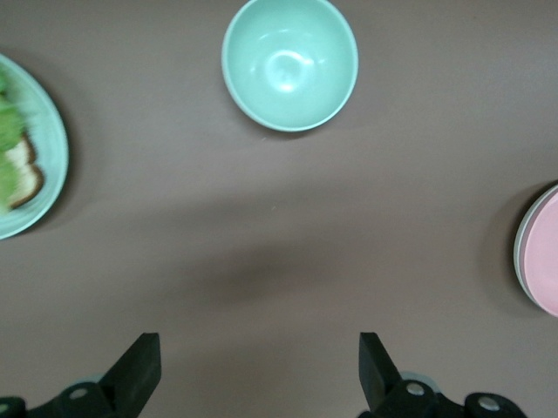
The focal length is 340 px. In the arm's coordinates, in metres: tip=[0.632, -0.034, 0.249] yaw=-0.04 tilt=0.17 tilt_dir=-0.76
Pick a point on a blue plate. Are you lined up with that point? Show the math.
Blue plate: at (26, 93)
Spot straight below the gripper: (247, 224)
Offset right in the picture ≈ -0.221 m
Offset up in the picture ≈ 0.150 m
Picture right, in the arm's axes = (cos(yaw), sin(yaw)) = (cos(-0.04), sin(-0.04)) = (0.999, -0.040)
Picture up, in the arm's axes = (-sin(yaw), cos(yaw)) = (0.040, 0.999)
Move = offset right · picture right + offset up · picture up = -0.221 · (0.999, -0.040) + 0.150 · (0.040, 0.999) = (-0.215, 0.159) m
Target = tip + move = (0.632, -0.034) + (-0.215, 0.159) = (0.417, 0.125) m
Length of the move = √((-0.215)² + 0.159²) = 0.267 m
Lined up (within 0.02 m)? 0.267 ≥ 0.02, so no
